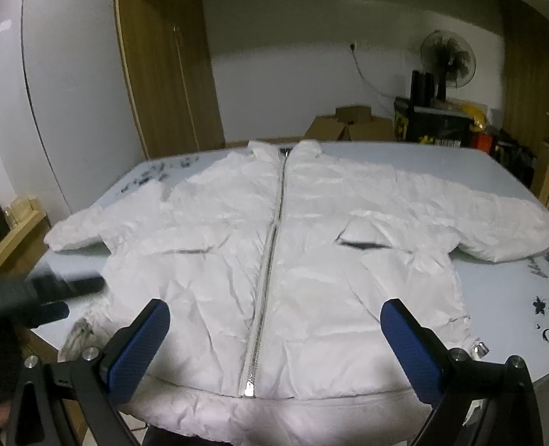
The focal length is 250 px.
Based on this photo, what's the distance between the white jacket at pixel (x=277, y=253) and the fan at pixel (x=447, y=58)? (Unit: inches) 73.1 in
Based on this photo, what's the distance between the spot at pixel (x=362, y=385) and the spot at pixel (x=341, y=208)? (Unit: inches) 11.1 in
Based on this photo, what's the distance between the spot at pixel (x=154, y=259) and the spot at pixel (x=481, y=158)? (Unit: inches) 37.4 in
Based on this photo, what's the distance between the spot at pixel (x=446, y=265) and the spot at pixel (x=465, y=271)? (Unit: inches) 2.7 in
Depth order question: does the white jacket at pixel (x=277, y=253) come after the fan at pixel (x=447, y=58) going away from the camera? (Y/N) N
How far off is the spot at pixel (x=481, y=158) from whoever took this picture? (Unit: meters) 0.612 m
